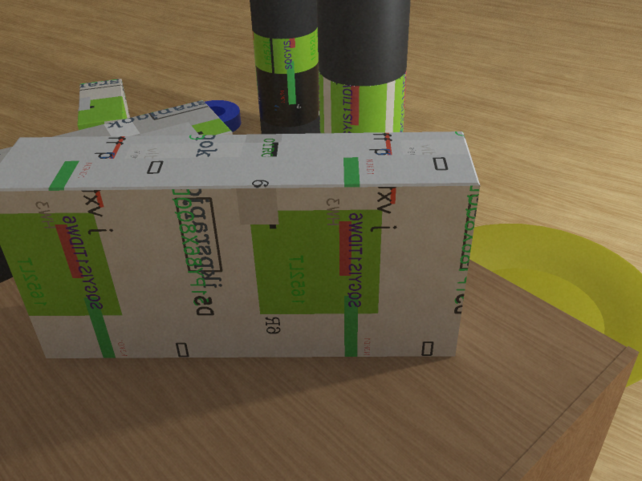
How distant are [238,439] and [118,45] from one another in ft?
3.345

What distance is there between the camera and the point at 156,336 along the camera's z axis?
293mm

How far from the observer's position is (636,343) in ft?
1.818

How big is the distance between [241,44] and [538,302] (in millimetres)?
919

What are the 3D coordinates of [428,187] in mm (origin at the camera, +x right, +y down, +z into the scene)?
(39, -19, 243)

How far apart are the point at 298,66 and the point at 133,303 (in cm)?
54.0

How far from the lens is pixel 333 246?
261 mm

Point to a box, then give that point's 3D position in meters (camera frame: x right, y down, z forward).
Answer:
(241, 243), at (-0.031, 0.001, 0.261)

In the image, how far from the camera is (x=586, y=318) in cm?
59.3

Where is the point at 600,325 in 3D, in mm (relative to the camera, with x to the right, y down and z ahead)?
(246, 74, 586)

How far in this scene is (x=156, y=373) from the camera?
295 mm

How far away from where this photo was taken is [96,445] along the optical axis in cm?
26.6

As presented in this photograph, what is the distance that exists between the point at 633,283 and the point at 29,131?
30.15 inches

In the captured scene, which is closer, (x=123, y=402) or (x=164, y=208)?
(x=164, y=208)

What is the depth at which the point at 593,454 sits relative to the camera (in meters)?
0.334

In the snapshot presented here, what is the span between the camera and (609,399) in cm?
30.0

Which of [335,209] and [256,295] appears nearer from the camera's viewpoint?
[335,209]

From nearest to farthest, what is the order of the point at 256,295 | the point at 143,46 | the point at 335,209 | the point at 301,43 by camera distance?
the point at 335,209 < the point at 256,295 < the point at 301,43 < the point at 143,46
